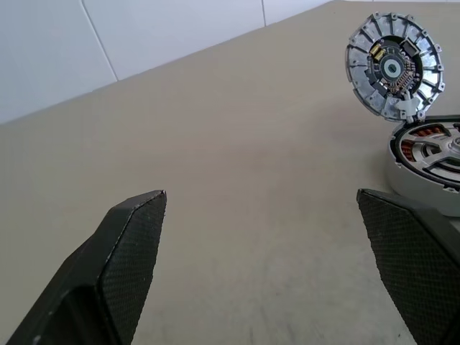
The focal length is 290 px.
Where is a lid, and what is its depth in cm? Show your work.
Location: (393, 65)
Opposite edges: (357, 29), (431, 103)
Size in the image = √((431 − 357)² + (103 − 29)²) = 105 px
True size ≈ 8.5 cm
Depth = focal length × true size / size in the image = 290 × 8.5 / 105 = 23.5 cm
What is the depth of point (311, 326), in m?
0.159
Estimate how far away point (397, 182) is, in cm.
21.3
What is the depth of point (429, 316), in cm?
6.6
